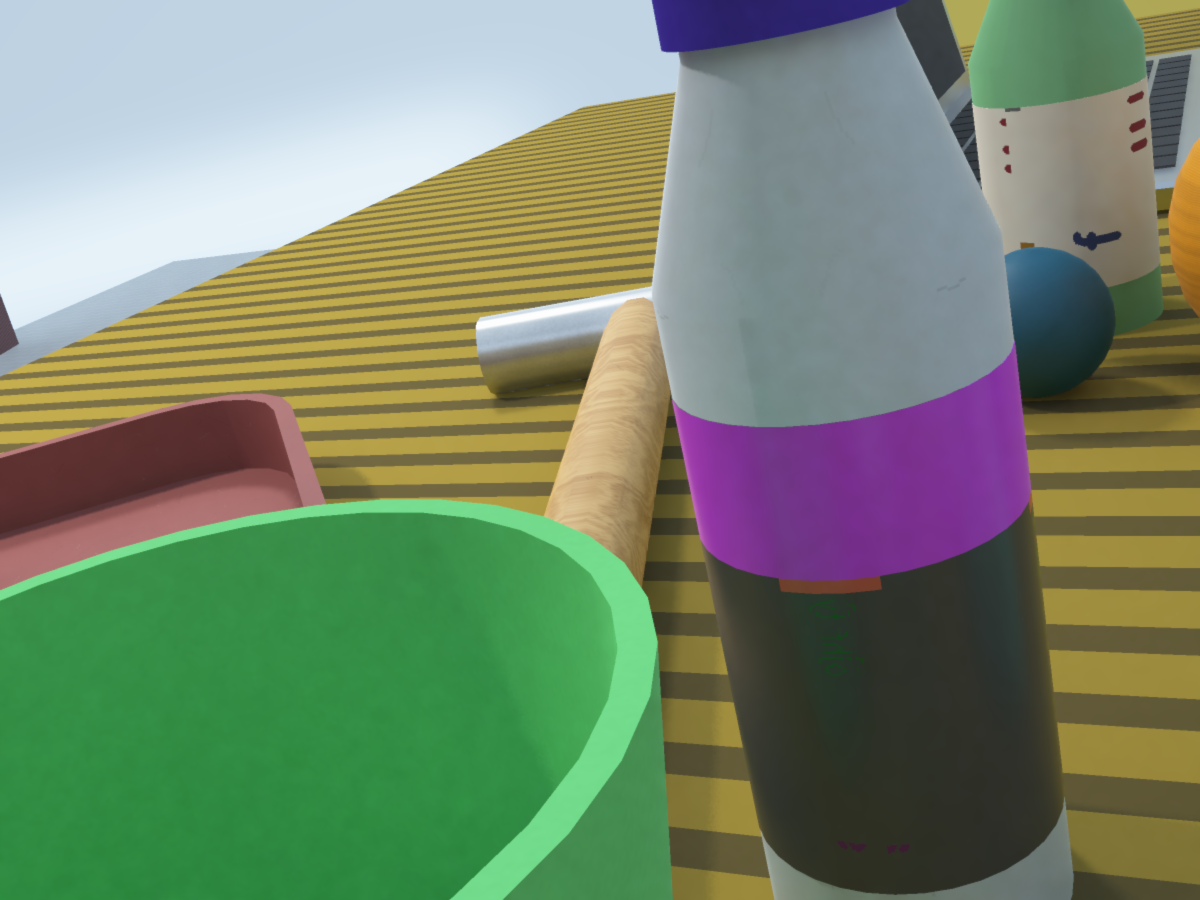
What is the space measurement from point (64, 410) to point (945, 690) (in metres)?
0.501

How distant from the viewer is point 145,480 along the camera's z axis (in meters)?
0.452

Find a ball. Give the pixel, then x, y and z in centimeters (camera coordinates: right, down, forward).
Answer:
(1057, 319), at (11.6, -3.3, 35.1)

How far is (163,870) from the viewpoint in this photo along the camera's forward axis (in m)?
0.148

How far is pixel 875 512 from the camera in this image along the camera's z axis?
16.4cm

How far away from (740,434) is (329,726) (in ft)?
0.191

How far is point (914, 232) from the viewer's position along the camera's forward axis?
6.13 inches

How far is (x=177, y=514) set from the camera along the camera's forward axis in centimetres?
42.5

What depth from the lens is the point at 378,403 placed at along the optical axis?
19.76 inches

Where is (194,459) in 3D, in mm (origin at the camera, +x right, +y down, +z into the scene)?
(-133, 3, 454)

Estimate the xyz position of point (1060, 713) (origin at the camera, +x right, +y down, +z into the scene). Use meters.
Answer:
(0.079, 0.045, 0.239)

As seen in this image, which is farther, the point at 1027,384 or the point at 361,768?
the point at 1027,384

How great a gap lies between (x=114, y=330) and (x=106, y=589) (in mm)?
628

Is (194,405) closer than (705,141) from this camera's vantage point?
No

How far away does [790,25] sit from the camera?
0.496ft

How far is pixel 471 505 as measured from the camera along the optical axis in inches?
5.35

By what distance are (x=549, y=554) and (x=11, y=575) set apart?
32.9 centimetres

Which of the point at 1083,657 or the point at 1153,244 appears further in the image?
the point at 1153,244
